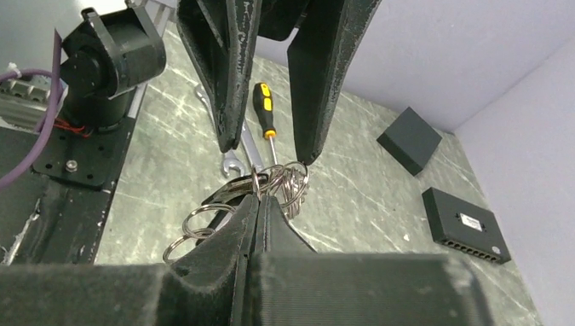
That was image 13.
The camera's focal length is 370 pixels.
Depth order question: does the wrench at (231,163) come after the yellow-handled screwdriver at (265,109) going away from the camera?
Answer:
no
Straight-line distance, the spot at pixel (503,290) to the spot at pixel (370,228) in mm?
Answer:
274 millimetres
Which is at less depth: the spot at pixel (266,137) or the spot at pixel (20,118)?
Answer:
the spot at pixel (20,118)
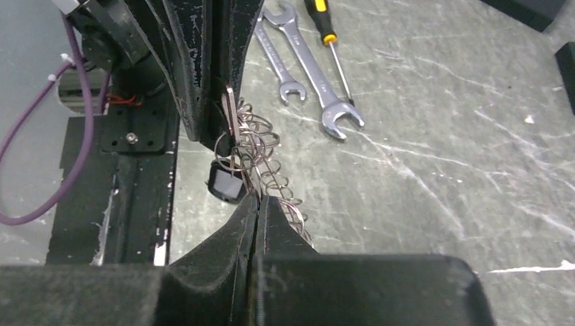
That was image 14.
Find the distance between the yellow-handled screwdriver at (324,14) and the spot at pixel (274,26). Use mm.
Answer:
69 millimetres
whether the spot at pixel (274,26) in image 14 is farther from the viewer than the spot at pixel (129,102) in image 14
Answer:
yes
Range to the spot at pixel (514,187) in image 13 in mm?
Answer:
752 millimetres
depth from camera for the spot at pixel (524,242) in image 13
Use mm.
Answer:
705 millimetres
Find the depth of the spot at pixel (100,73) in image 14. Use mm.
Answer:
435 millimetres
